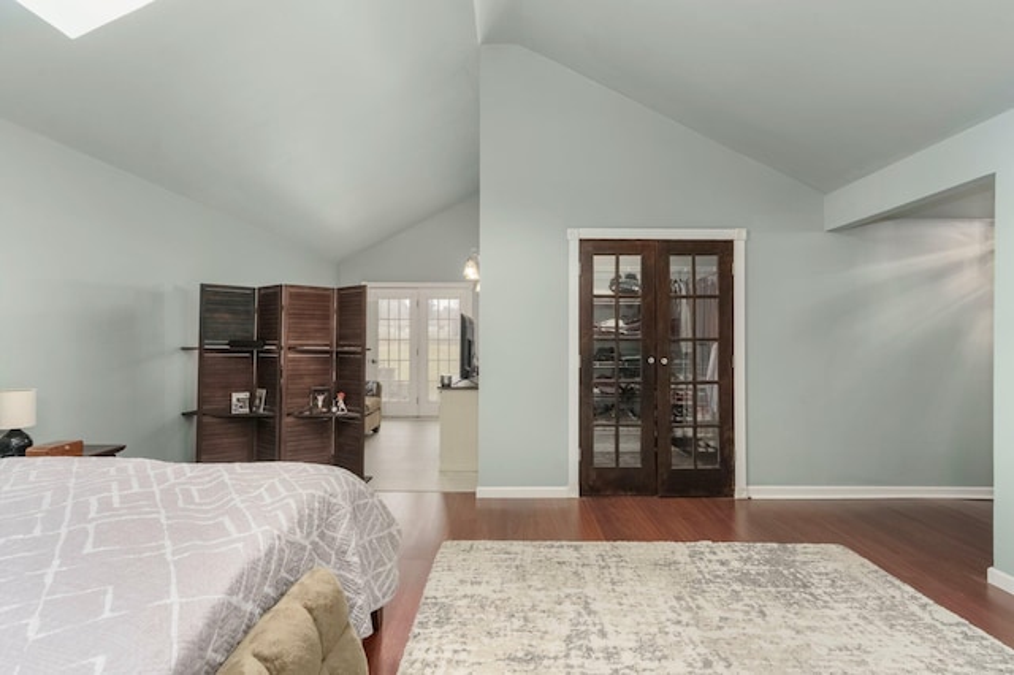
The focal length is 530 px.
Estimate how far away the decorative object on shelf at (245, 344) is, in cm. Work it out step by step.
Endpoints: (227, 344), (264, 344)
True size ≈ 28.3 cm
Apparent size = 264 - 227 = 37 px
Distance from the camera = focal length · true size / apparent size = 530 · 28.3 / 37 = 405.4 cm
